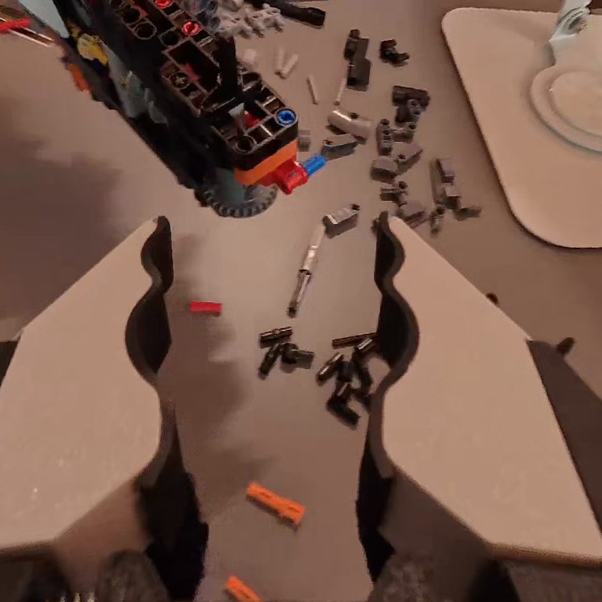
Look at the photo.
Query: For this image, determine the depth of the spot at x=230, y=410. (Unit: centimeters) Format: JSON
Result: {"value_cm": 24.7}
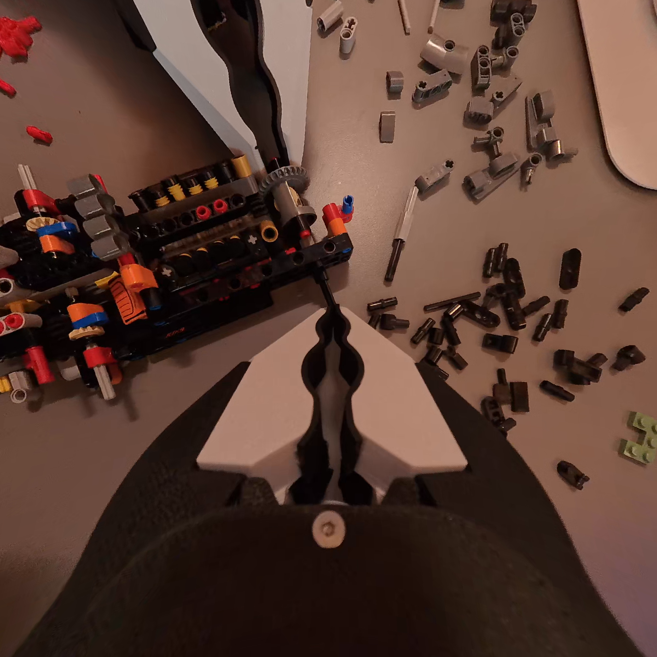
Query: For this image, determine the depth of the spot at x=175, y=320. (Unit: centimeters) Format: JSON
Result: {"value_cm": 14.2}
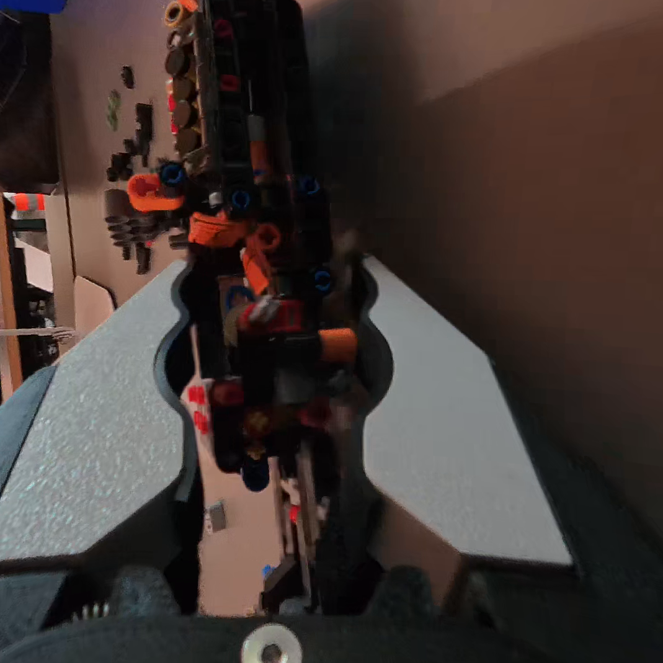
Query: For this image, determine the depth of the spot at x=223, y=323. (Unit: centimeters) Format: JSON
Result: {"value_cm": 12.6}
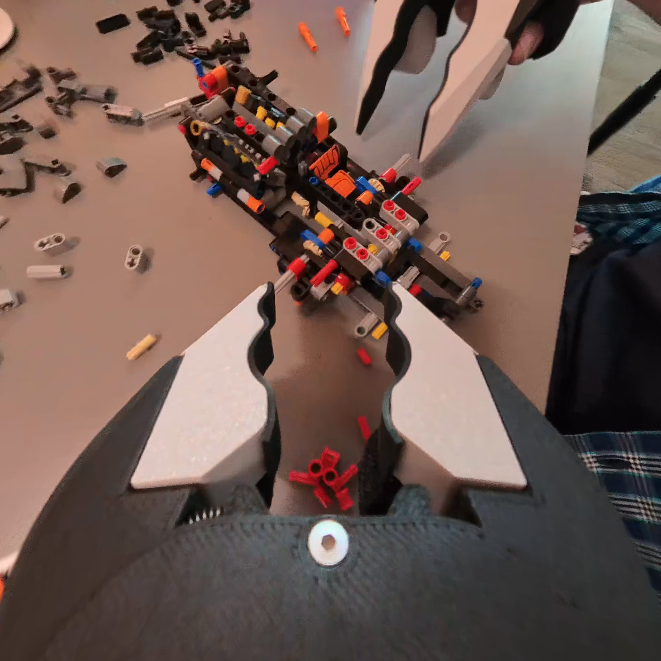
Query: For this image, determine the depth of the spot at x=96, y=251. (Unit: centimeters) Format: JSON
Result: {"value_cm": 18.8}
